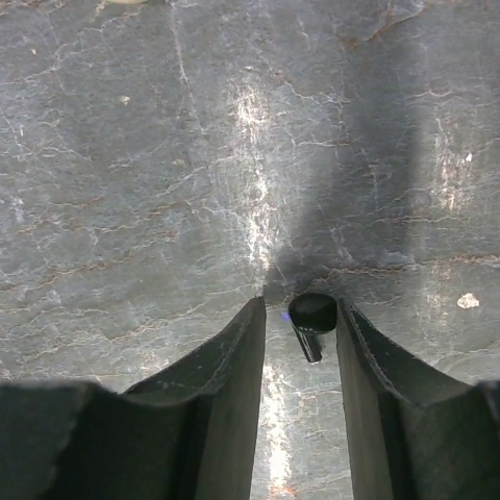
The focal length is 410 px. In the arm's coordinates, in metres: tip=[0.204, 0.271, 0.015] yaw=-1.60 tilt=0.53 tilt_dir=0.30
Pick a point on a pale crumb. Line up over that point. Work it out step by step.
Pale crumb: at (469, 301)
Going straight down, the gripper lands at: (301, 306)
Offset right in the image ≈ 0.059 m
Offset up in the image ≈ 0.005 m
Image right, in the arm's axes = (cos(yaw), sin(yaw)) = (cos(-1.60), sin(-1.60)) = (-0.029, -1.000)
Image up, in the arm's axes = (-sin(yaw), cos(yaw)) = (1.000, -0.029)
Move = offset right * image right + offset up * image up = 0.059 * (-0.029, -1.000) + 0.005 * (1.000, -0.029) = (0.003, -0.059) m
Goal = tip + move = (0.204, 0.271) + (0.003, -0.059) = (0.207, 0.212) m
Length of the move = sqrt(0.003^2 + (-0.059)^2) = 0.059 m
Lined up before the move (within 0.02 m)? 0.059 >= 0.02, so no
